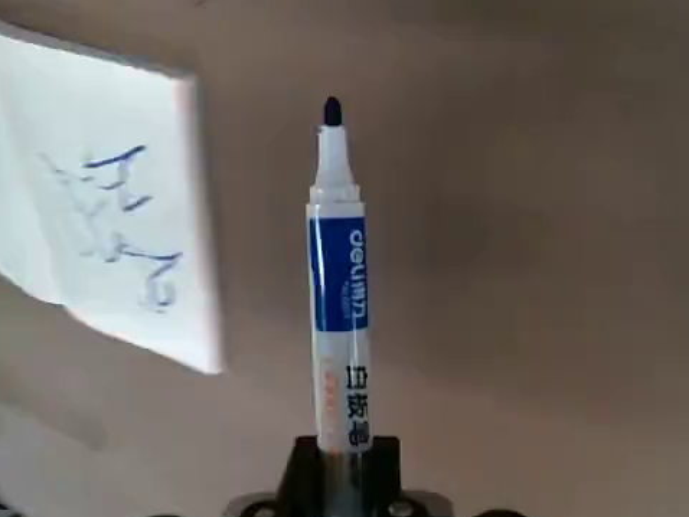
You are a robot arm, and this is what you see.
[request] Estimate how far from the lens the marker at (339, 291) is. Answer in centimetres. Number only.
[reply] 13.5
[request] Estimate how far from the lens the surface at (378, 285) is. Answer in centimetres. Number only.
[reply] 29.1
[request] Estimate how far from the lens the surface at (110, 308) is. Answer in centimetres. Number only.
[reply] 41.1
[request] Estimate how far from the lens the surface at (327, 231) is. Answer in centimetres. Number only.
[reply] 13.4
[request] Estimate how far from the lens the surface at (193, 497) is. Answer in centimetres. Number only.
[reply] 54.2
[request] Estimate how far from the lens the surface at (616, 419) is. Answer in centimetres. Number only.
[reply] 25.8
